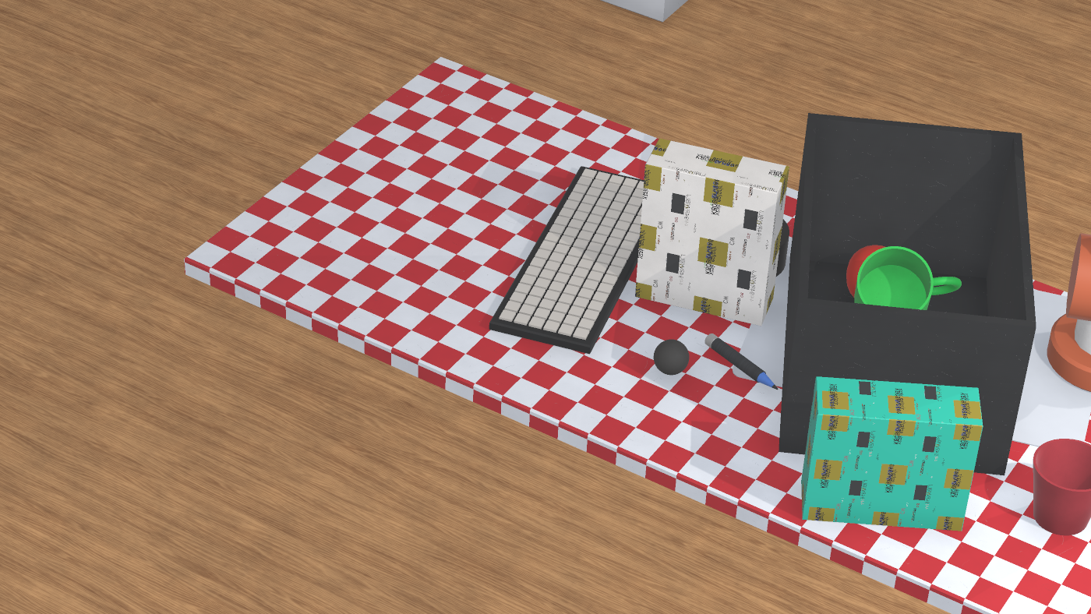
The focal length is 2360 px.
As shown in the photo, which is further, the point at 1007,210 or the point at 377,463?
the point at 377,463

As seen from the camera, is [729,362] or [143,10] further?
[143,10]

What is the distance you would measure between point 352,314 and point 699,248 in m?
0.433

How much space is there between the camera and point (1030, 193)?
4.261 metres

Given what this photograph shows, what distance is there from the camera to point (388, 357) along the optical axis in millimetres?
2865

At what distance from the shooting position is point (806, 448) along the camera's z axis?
2659mm

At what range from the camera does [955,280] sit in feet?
9.248

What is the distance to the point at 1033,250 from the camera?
4126mm

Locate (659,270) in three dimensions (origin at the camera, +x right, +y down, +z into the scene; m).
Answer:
(0.141, -0.045, 2.911)

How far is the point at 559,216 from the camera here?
3.050 metres

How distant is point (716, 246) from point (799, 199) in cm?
12.6

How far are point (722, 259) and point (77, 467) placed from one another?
1.220 m

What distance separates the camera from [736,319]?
9.574 feet

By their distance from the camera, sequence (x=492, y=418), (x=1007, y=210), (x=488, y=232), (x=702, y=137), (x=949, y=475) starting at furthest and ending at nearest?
(x=702, y=137) → (x=492, y=418) → (x=488, y=232) → (x=1007, y=210) → (x=949, y=475)

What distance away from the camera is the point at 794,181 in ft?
13.990

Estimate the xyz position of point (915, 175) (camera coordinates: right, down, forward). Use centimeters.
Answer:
(45.7, -16.2, 291.7)

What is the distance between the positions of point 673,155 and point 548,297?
0.240 meters
